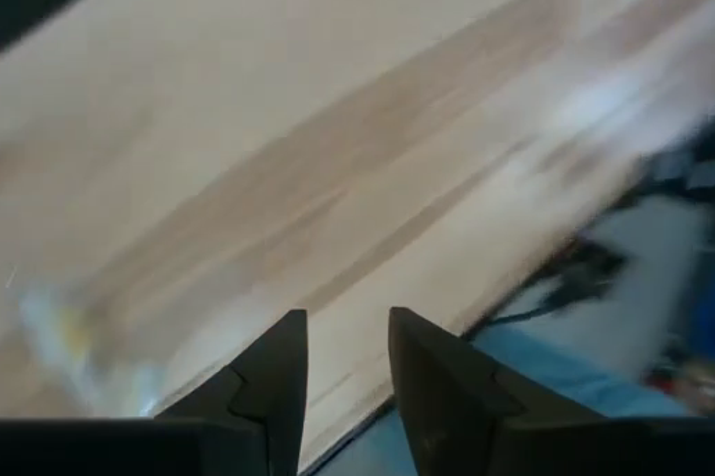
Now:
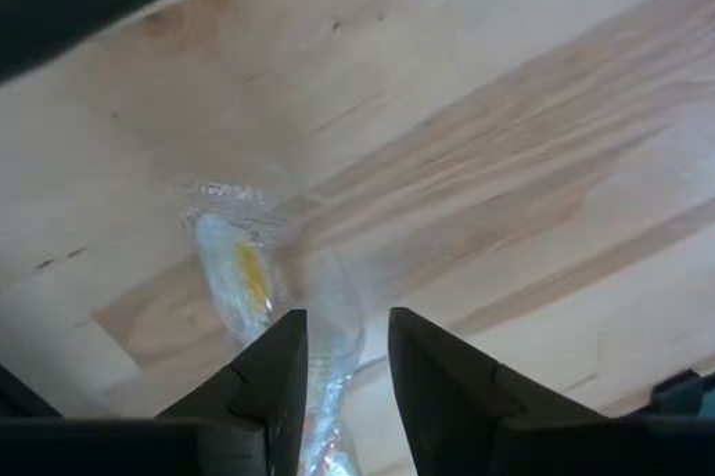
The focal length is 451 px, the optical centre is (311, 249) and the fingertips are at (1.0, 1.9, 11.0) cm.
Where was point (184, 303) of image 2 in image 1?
[5, 375]
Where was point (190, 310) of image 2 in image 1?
[11, 380]
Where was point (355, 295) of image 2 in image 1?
[156, 339]
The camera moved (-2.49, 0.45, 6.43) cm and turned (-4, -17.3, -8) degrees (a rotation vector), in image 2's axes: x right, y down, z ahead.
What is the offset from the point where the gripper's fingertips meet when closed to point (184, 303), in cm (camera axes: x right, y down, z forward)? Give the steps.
Same point in image 1: (5, 375)
Lens distortion: small, but the shift is too small to rely on once the turn is undone
Depth by eye ≈ 13.5 cm
Right of the camera = (x - centre x) * depth / focal length = (184 - 311) * 13.5 / 451 = -3.8 cm
Down from the camera = (y - centre y) * depth / focal length = (303 - 249) * 13.5 / 451 = 1.6 cm
From the fingertips = (right, down, depth) - fingertips = (-3.8, 1.6, 13.5) - (1.0, 1.9, 11.0) = (-4.8, -0.3, 2.5) cm
Is that point where the fingertips would close? no
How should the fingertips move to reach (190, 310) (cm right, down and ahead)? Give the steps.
Same point in image 1: (11, 380)
Lens distortion: small, but the shift is too small to rely on once the turn is undone
Depth by eye ≈ 13.7 cm
Right of the camera = (x - centre x) * depth / focal length = (190 - 311) * 13.7 / 451 = -3.7 cm
Down from the camera = (y - centre y) * depth / focal length = (310 - 249) * 13.7 / 451 = 1.9 cm
From the fingertips = (right, down, depth) - fingertips = (-3.7, 1.9, 13.7) - (1.0, 1.9, 11.0) = (-4.7, 0.0, 2.7) cm
Is that point where the fingertips would close? no
